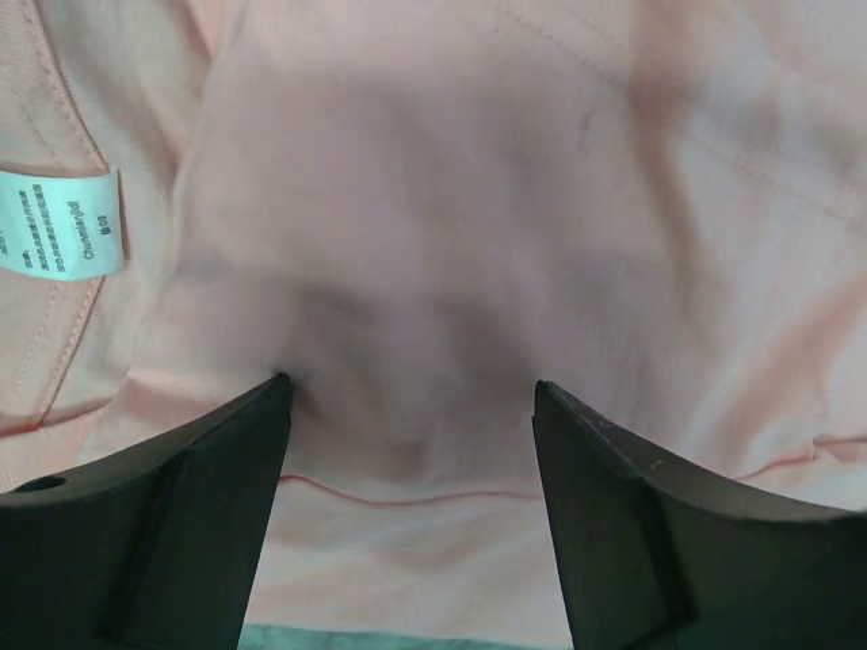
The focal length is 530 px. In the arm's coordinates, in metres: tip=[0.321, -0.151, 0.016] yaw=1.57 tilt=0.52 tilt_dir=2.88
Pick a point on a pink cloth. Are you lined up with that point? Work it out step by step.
Pink cloth: pixel (423, 209)
Going straight down, the gripper lands at: (410, 391)
Offset right in the picture ~ 0.004 m
Offset up in the picture ~ 0.051 m
Picture right, in the arm's axes = (cos(yaw), sin(yaw)) = (cos(1.57), sin(1.57)) = (0.001, 1.000)
Picture up, in the arm's axes = (-sin(yaw), cos(yaw)) = (-1.000, 0.001)
Move = offset right * picture right + offset up * picture up = 0.004 * (0.001, 1.000) + 0.051 * (-1.000, 0.001) = (-0.051, 0.004) m
Target = tip + move = (0.321, -0.151) + (-0.051, 0.004) = (0.270, -0.147) m
Distance to move = sqrt((-0.051)**2 + 0.004**2) = 0.051 m
Lined up (within 0.02 m)? 0.051 >= 0.02, so no
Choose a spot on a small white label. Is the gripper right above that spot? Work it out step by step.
Small white label: pixel (58, 222)
Going straight down, the gripper lands at: (410, 391)
Offset right in the picture ~ -0.082 m
Offset up in the picture ~ 0.049 m
Picture right, in the arm's axes = (cos(yaw), sin(yaw)) = (cos(1.57), sin(1.57)) = (0.001, 1.000)
Picture up, in the arm's axes = (-sin(yaw), cos(yaw)) = (-1.000, 0.001)
Move = offset right * picture right + offset up * picture up = -0.082 * (0.001, 1.000) + 0.049 * (-1.000, 0.001) = (-0.049, -0.082) m
Target = tip + move = (0.321, -0.151) + (-0.049, -0.082) = (0.272, -0.233) m
Distance to move = sqrt((-0.049)**2 + (-0.082)**2) = 0.096 m
Lined up (within 0.02 m)? 0.096 >= 0.02, so no
